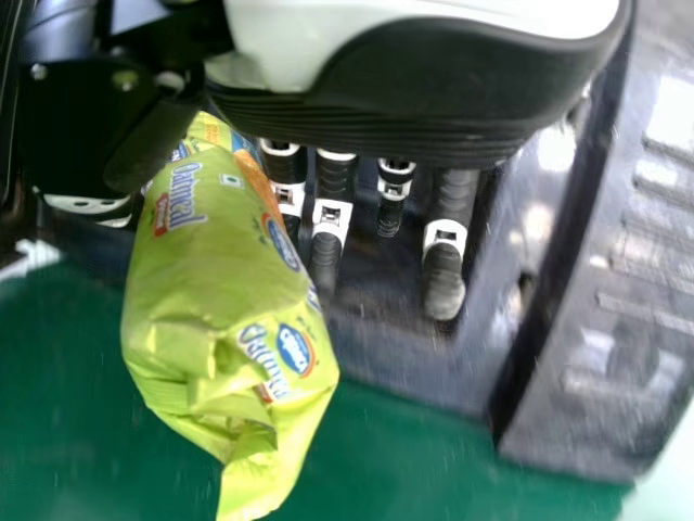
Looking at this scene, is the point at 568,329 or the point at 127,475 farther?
the point at 568,329

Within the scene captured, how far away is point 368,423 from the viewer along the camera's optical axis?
0.198m

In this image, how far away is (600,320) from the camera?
0.158m

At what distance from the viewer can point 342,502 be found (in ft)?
0.470

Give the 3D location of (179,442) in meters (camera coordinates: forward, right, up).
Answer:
(0.148, -0.080, -0.091)

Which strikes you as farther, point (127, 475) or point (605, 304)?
point (605, 304)

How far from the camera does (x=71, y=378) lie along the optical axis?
0.514ft

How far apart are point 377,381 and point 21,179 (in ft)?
0.933

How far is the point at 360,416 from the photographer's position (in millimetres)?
203

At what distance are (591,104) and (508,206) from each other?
0.220 feet

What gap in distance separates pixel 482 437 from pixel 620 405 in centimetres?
8.0

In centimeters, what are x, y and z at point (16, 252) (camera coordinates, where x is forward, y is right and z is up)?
(22.4, -25.7, -1.3)

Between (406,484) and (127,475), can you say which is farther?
(406,484)

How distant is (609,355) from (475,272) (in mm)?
79

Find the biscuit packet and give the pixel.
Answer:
(222, 293)

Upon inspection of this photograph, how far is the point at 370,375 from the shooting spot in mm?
219

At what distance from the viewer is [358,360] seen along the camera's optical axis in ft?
0.718

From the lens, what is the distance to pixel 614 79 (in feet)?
0.493
